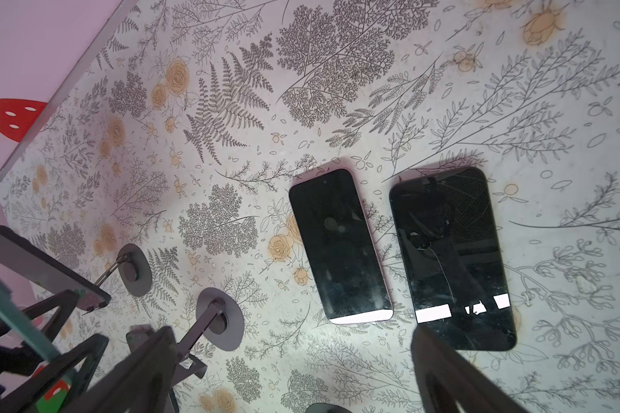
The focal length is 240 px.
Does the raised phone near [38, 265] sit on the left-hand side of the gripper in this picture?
Yes.
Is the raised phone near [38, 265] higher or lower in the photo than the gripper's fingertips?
Higher.
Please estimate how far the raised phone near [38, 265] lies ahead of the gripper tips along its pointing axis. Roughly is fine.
Approx. 16 cm.
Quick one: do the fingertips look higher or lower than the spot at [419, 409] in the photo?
Higher.
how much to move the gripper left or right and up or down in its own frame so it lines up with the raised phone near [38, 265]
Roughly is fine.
Left by 31 cm, down by 10 cm.
